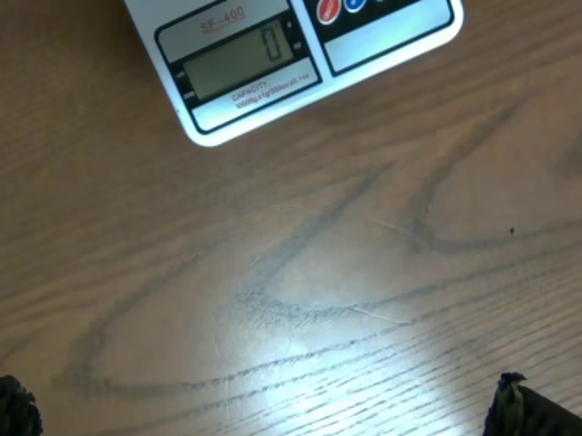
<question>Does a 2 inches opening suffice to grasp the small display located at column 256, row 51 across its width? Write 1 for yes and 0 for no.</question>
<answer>1</answer>
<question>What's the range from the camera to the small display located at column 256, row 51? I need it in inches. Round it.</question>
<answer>10 inches</answer>
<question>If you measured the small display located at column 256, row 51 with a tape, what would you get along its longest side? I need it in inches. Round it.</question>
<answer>2 inches</answer>
